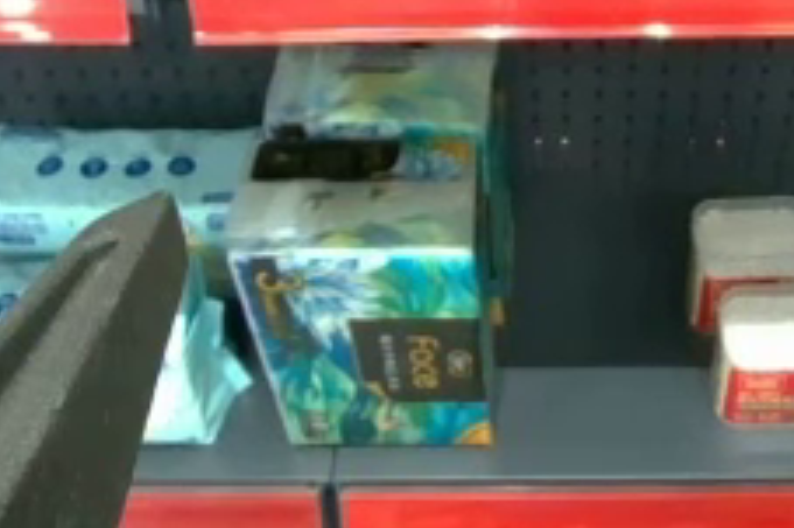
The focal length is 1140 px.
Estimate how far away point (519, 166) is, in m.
0.829
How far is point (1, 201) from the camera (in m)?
0.742
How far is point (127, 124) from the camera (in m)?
0.809
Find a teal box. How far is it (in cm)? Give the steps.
Location: (355, 267)
Edge pixels: (246, 311), (480, 311)
Span in pixels = 480 - 246 = 234 px
Real span ≈ 12.8 cm
Depth = focal length × real span / span in pixels = 1140 × 12.8 / 234 = 62.4 cm
